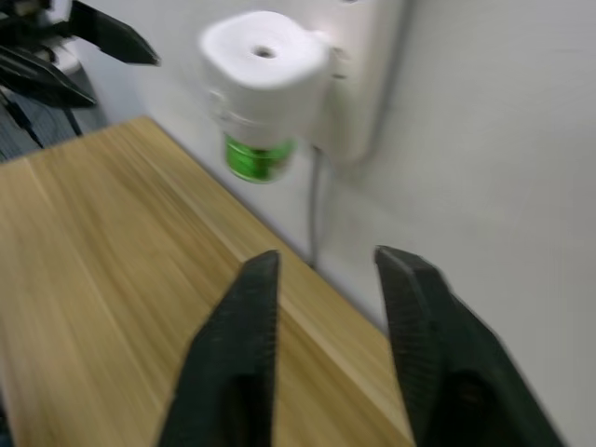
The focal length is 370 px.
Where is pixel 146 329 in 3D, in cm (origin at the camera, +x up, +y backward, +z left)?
(-9.6, -33.1, 14.0)

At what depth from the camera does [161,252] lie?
0.396 metres

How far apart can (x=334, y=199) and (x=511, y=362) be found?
0.881 ft

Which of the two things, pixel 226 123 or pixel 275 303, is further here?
pixel 226 123

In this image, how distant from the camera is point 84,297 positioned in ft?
1.166

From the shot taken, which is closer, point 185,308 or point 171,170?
point 185,308

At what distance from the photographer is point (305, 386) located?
299mm

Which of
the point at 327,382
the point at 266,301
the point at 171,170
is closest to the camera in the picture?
the point at 266,301

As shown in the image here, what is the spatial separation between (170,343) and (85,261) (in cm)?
14.9

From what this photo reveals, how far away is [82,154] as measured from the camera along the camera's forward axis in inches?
20.86

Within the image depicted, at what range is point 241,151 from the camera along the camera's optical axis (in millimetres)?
199

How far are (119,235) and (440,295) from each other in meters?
0.413

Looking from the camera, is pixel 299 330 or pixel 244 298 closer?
pixel 244 298

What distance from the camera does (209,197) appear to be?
460 millimetres

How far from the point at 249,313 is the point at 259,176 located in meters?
0.149

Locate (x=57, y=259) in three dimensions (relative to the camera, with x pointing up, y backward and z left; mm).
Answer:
(-38, -390, 262)

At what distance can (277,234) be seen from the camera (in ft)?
1.425

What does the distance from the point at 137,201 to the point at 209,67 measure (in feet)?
1.109

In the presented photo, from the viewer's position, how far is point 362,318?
0.346 metres

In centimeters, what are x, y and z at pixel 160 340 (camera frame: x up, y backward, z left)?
(-10.4, -32.4, 12.4)

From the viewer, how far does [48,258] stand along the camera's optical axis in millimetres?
391

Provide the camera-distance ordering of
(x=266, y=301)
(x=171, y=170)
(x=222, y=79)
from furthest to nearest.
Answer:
(x=171, y=170), (x=222, y=79), (x=266, y=301)
